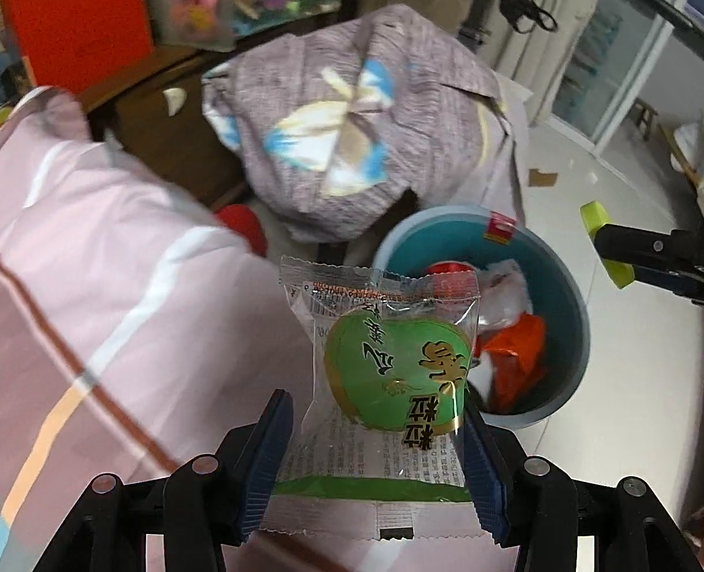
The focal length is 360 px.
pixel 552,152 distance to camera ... 122.9 cm
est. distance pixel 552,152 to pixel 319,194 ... 132.9 cm
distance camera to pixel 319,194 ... 32.8 cm
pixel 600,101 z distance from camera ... 114.3 cm
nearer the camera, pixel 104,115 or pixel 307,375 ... Pixel 307,375
